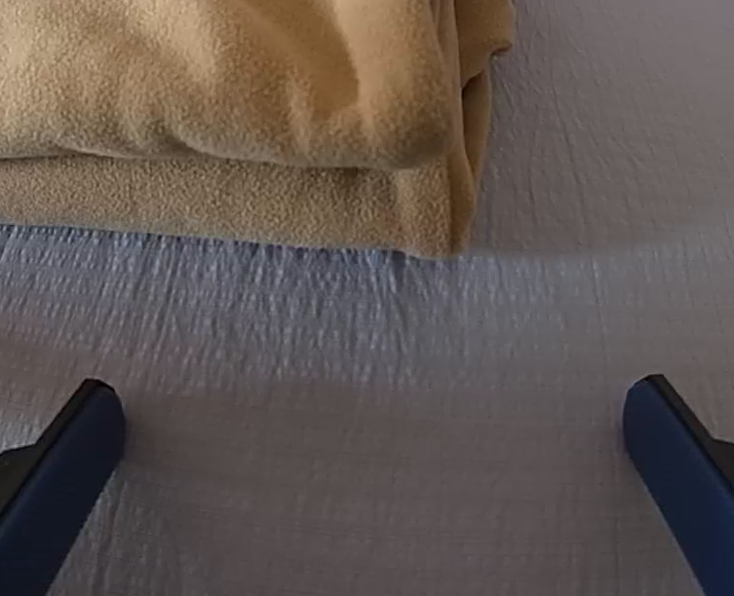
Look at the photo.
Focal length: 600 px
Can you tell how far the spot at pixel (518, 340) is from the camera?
12.7 cm

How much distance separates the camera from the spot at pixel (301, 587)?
10.2 cm

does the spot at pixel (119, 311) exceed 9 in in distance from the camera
nope

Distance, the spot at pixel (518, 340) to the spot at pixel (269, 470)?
5.8 cm

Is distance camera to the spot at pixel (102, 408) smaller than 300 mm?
yep

